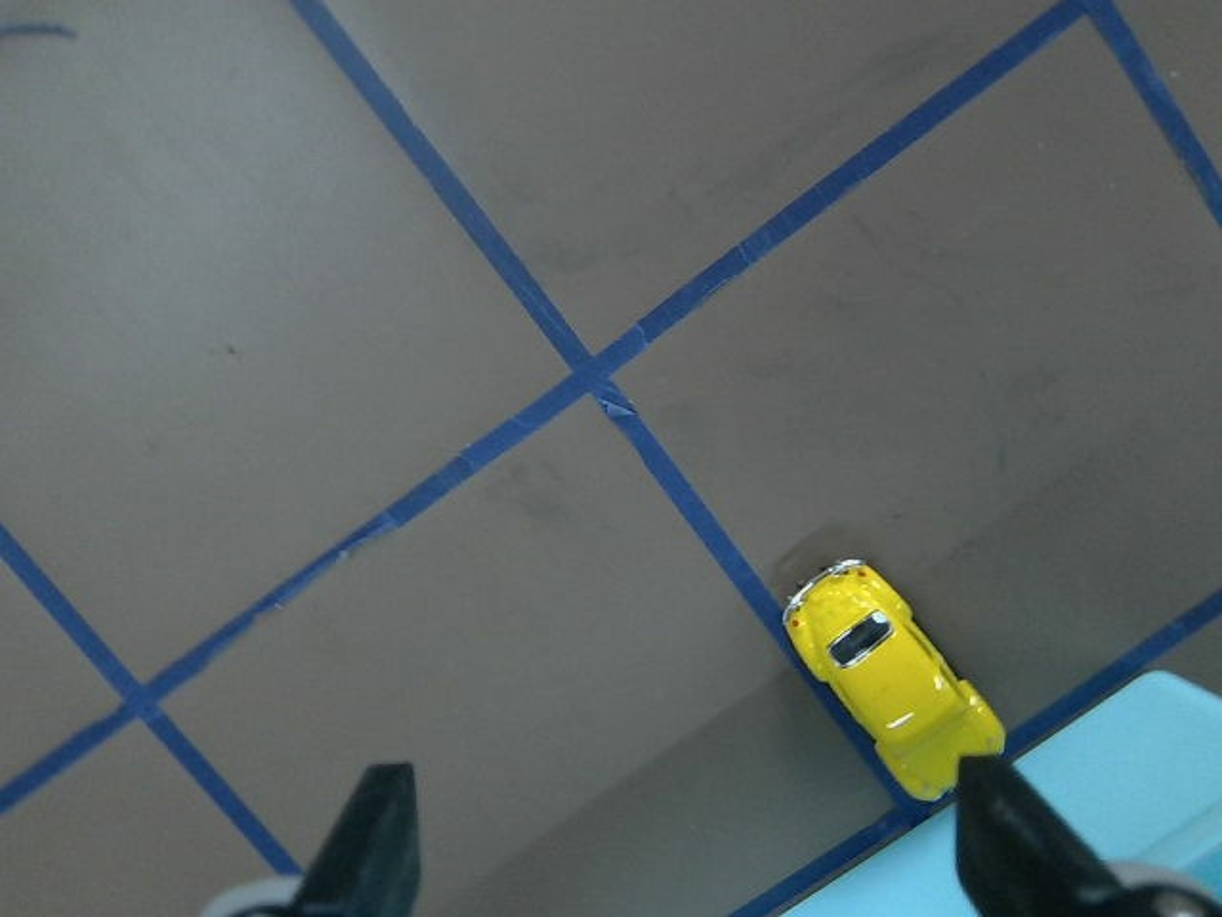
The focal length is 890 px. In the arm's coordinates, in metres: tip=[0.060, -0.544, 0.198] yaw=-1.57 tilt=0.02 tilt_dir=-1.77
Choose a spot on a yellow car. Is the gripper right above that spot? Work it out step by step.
Yellow car: pixel (850, 629)
Going straight down, the gripper lands at: (636, 539)
Gap right in the picture ~ 0.082 m
Gap up in the picture ~ -0.031 m
Picture right, in the arm's axes = (cos(yaw), sin(yaw)) = (cos(-1.57), sin(-1.57)) = (0.001, -1.000)
Picture up, in the arm's axes = (-sin(yaw), cos(yaw)) = (1.000, 0.001)
Move = gap right * picture right + gap up * picture up = 0.082 * (0.001, -1.000) + (-0.031) * (1.000, 0.001) = (-0.031, -0.082) m
New position = tip + move = (0.060, -0.544) + (-0.031, -0.082) = (0.029, -0.626) m
Length of the move = sqrt((-0.031)**2 + (-0.082)**2) = 0.088 m
Lined up (within 0.02 m)? 0.088 >= 0.02, so no
